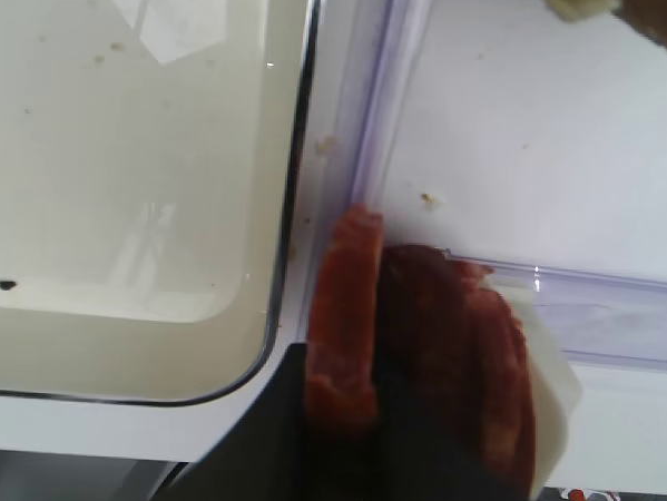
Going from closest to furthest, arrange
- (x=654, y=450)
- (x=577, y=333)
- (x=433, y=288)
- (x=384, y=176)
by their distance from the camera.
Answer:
(x=433, y=288) < (x=384, y=176) < (x=577, y=333) < (x=654, y=450)

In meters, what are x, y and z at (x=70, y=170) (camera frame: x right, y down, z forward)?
(-0.067, -0.020, 0.141)

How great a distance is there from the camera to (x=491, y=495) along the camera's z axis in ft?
0.219

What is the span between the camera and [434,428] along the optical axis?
0.277 feet

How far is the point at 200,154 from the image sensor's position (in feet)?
0.460

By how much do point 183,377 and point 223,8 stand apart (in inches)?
3.94

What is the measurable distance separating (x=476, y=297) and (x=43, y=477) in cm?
37.2

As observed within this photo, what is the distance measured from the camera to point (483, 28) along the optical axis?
0.418 ft

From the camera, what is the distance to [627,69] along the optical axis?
134 mm

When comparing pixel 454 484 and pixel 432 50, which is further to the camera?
pixel 432 50

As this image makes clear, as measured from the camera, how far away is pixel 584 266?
6.58 inches

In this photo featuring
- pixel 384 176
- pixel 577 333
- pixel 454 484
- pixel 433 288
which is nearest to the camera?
pixel 454 484

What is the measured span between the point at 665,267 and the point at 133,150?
159 mm

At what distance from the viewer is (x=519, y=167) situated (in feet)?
0.485

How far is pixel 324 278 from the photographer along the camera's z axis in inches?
3.74

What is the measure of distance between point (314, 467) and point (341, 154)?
0.081 meters

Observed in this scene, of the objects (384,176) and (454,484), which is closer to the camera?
(454,484)

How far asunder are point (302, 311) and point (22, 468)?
0.315 m

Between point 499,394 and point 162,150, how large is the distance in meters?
0.099

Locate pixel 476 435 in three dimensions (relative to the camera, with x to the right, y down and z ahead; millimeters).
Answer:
(28, 36, 107)

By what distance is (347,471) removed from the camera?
9.1cm

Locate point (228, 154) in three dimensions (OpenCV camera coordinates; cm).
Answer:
(-2.7, -2.5, 14.1)

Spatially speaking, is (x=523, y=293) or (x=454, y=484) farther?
(x=523, y=293)
